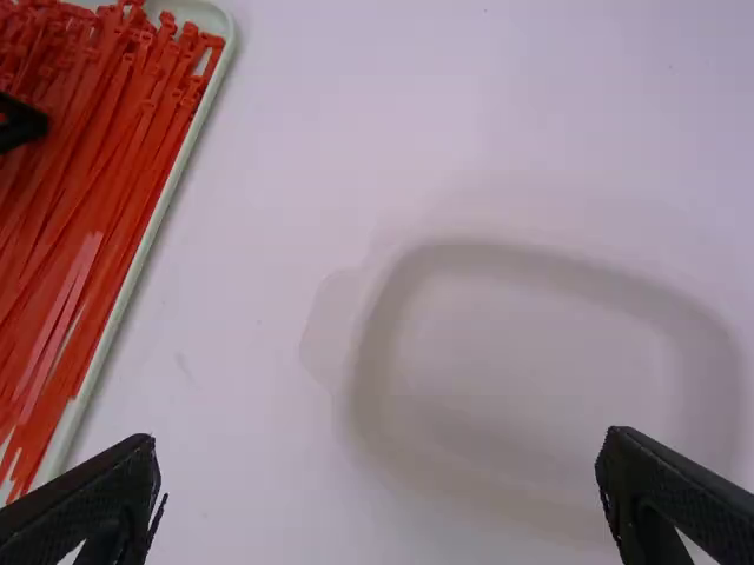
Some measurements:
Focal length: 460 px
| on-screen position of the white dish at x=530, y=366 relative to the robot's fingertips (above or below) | Above. |
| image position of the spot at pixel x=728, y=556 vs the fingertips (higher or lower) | Lower. |
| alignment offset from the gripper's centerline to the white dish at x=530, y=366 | Right by 8.4 cm and down by 8.1 cm. |
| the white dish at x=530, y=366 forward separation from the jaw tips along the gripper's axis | 14.5 cm. |
